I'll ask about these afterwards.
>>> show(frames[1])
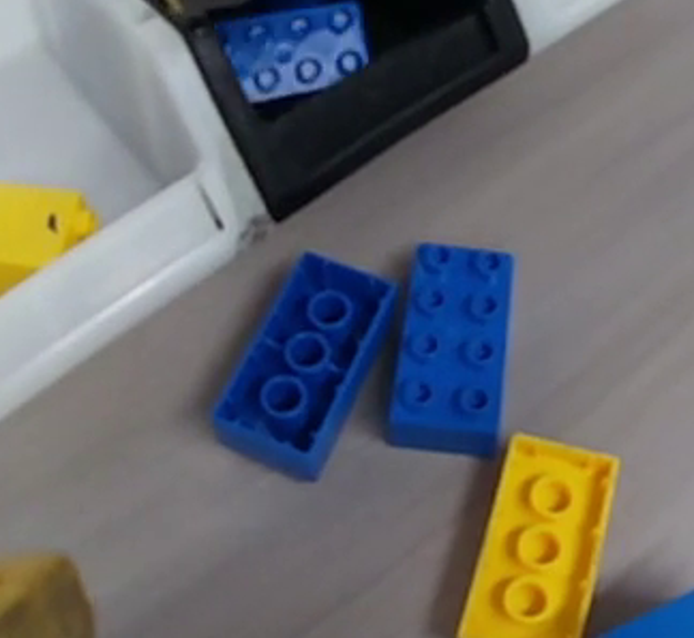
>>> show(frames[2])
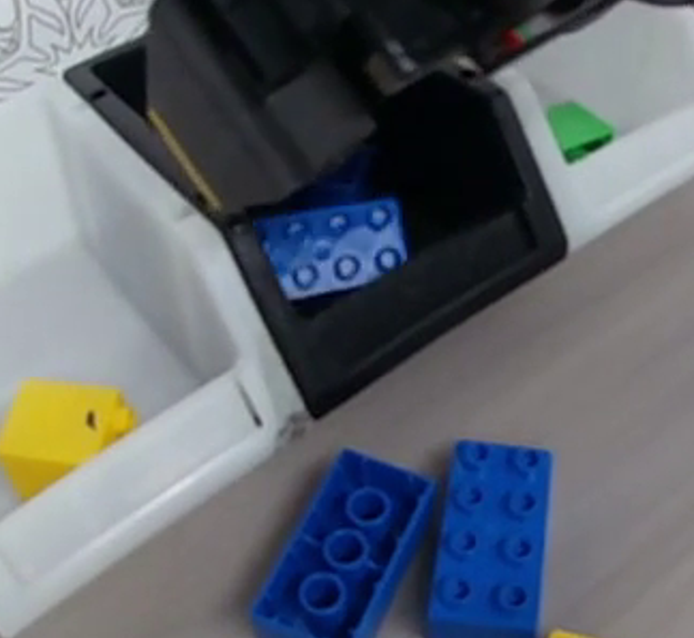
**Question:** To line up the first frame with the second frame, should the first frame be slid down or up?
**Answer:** down

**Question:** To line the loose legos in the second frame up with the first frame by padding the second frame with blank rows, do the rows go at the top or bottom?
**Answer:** bottom

